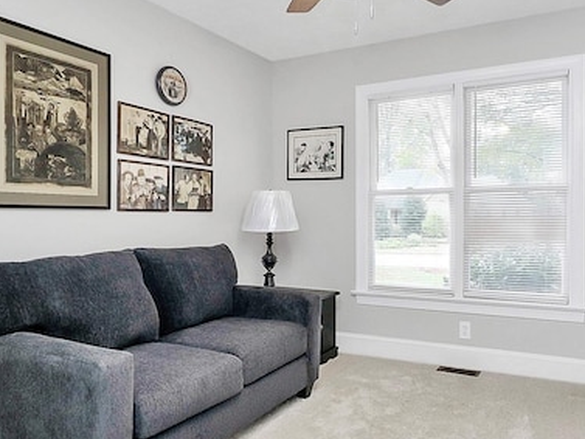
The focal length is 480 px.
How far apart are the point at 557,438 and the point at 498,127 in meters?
2.13

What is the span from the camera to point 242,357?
96.1 inches

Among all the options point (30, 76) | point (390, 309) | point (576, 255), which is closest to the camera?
point (30, 76)

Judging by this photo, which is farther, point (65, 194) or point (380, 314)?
point (380, 314)

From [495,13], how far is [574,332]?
2275mm

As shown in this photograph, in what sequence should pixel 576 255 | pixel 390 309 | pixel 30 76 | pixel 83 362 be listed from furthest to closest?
1. pixel 390 309
2. pixel 576 255
3. pixel 30 76
4. pixel 83 362

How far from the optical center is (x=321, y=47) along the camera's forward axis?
4.06 metres

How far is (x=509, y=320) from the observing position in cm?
336

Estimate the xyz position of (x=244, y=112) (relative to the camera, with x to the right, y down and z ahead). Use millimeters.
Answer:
(-391, -902, 4130)

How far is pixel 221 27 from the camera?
368cm

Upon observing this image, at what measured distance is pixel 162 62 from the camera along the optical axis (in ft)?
11.1

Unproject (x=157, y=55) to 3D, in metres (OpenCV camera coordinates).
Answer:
(-0.89, -1.10, 3.34)

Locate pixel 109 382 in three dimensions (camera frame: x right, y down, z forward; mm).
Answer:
(-630, 569, 1742)

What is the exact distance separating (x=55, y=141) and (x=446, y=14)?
262cm

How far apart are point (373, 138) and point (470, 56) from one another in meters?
0.99

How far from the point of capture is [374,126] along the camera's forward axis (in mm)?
3994

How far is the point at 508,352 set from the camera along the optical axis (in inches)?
132

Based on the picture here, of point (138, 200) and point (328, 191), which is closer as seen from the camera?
point (138, 200)

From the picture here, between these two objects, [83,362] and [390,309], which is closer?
[83,362]

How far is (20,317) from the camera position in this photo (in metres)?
2.15

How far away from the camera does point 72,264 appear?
2.43 m

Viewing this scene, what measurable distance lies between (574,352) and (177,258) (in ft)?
8.93

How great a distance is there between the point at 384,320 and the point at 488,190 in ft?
4.36
